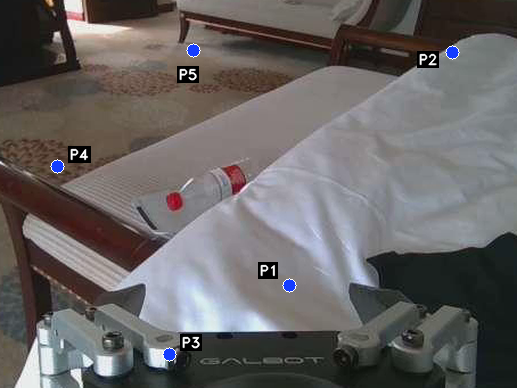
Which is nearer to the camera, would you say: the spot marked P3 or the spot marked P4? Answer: the spot marked P3
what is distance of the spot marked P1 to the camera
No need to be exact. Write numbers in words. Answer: forty-one centimetres
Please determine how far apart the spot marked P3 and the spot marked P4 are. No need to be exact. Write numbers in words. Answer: one hundred eighty-seven centimetres
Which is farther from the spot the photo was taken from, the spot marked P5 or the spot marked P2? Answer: the spot marked P5
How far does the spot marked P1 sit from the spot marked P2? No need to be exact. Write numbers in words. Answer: one hundred twelve centimetres
